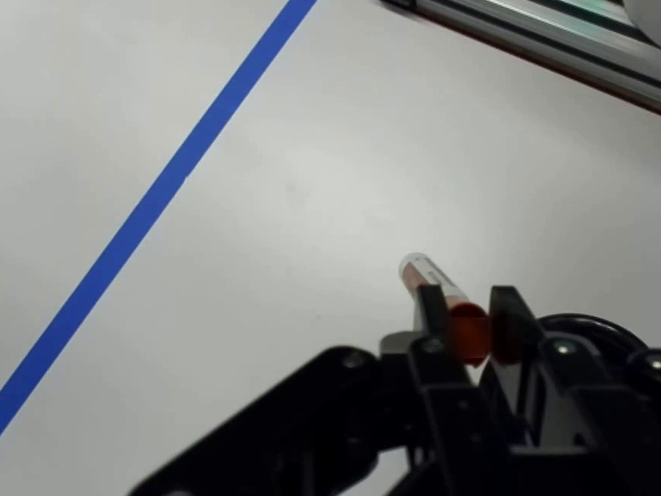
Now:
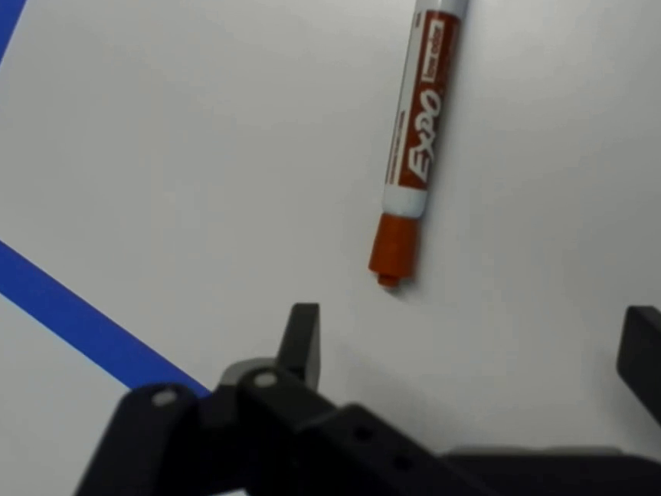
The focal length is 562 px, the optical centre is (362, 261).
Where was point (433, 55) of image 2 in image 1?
hidden
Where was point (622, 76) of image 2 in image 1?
hidden
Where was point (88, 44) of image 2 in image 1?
[99, 383]
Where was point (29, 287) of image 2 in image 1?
out of view
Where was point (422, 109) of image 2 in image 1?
hidden
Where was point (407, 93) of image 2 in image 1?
hidden
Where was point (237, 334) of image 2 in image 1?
out of view
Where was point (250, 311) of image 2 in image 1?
out of view
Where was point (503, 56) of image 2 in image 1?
hidden
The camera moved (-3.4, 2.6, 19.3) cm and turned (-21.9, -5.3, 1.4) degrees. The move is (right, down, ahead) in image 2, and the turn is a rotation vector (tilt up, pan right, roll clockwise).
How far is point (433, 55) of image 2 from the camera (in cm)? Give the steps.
Match in image 1: hidden, so can't triangulate
Depth by eye ≈ 20.4 cm
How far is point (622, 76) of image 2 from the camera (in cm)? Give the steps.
Match in image 1: hidden, so can't triangulate
Depth by eye ≈ 20.4 cm
